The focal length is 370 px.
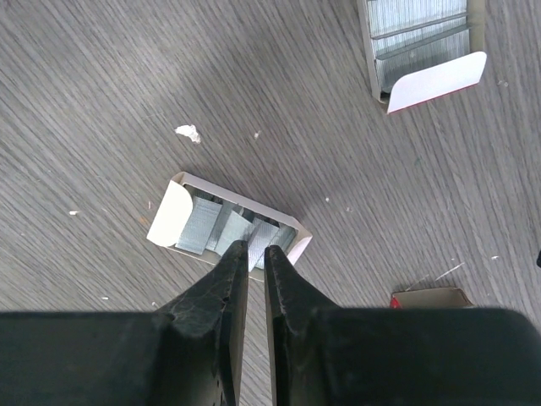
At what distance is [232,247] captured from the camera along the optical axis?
0.14 meters

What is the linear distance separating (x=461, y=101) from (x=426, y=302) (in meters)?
0.10

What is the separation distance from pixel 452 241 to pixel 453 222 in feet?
0.04

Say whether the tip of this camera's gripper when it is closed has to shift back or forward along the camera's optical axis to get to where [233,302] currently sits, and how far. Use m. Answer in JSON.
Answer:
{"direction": "back", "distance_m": 0.055}

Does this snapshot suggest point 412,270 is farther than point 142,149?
Yes

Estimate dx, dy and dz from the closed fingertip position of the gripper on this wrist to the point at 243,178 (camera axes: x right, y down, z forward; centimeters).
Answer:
(-0.5, -3.0, 0.9)

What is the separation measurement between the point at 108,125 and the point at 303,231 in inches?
3.55

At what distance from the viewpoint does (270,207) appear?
0.17 metres

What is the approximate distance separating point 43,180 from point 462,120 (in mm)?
177

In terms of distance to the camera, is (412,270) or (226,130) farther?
(412,270)

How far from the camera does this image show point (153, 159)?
14.9 cm

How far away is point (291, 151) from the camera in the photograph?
0.15m

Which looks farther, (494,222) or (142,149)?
(494,222)

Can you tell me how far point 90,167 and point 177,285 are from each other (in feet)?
0.23

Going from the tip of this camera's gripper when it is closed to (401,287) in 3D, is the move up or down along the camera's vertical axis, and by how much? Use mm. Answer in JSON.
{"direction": "down", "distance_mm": 26}

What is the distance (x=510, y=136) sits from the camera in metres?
0.16

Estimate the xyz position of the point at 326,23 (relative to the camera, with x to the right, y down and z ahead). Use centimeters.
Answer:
(2.0, -6.5, 13.3)

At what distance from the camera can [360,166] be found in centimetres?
16.2

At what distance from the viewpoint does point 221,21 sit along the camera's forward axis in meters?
0.13

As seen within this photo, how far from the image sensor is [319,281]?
190mm

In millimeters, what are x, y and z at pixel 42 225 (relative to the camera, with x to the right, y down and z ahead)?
(-100, 10, 157)

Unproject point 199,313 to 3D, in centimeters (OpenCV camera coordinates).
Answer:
(-1.5, 2.3, 7.7)

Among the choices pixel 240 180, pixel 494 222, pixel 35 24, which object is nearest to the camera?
pixel 35 24

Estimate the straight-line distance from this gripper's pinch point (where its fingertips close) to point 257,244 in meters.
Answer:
0.01

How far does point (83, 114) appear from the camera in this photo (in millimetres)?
137

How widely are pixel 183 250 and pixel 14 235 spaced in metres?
0.08

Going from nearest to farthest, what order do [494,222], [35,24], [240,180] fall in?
[35,24], [240,180], [494,222]
